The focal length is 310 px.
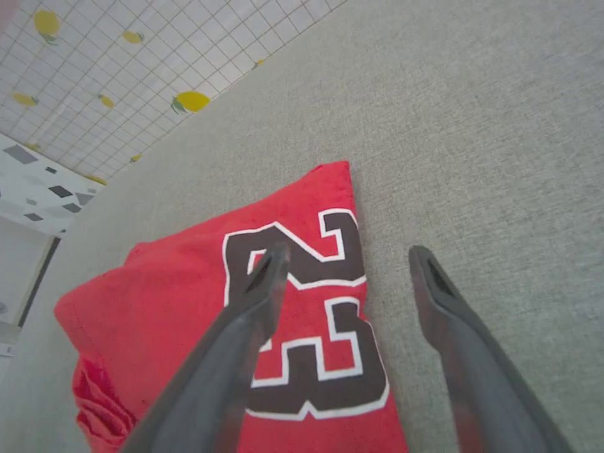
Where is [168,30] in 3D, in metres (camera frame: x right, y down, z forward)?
(-0.331, -0.490, 0.805)

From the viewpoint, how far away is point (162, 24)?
31.24 inches

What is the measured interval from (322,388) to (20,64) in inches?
46.15

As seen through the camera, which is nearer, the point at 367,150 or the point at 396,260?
the point at 396,260

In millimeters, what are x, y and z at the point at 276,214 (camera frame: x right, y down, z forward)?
(-13, -6, 172)

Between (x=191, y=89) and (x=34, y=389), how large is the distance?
828 mm

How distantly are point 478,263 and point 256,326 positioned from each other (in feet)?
0.31

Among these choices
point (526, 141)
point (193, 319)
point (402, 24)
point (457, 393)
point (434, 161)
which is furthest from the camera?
point (402, 24)

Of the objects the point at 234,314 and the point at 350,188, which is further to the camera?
the point at 350,188

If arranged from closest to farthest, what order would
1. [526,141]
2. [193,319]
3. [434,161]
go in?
[526,141]
[434,161]
[193,319]

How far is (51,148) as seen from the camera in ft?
3.71

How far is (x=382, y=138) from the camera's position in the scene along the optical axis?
0.18 metres

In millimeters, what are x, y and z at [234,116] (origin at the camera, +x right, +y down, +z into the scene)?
(-67, -112, 326)

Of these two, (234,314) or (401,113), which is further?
(401,113)

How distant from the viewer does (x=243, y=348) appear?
0.07m

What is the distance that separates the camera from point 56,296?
42.3 cm

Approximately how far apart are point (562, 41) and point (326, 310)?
17.2cm

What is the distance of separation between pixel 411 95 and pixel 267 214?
0.367ft

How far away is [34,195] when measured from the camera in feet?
4.37

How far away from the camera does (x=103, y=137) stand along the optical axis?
1.09m

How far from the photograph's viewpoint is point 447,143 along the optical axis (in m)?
0.15

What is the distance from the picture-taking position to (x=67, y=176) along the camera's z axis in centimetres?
124.1

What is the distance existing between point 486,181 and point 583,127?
0.143 feet
